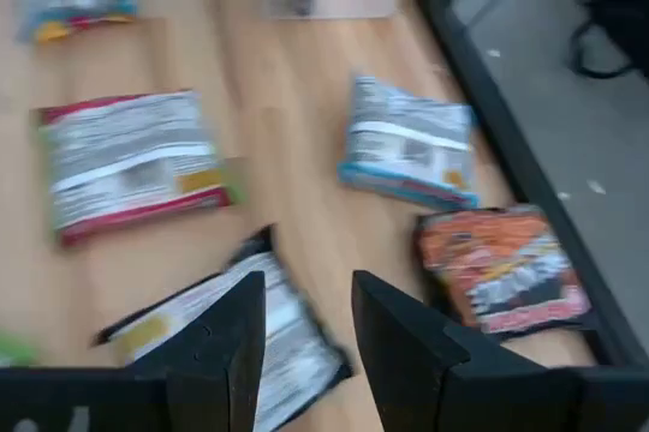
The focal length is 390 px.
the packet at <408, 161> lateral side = right
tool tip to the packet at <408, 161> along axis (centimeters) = 23.6
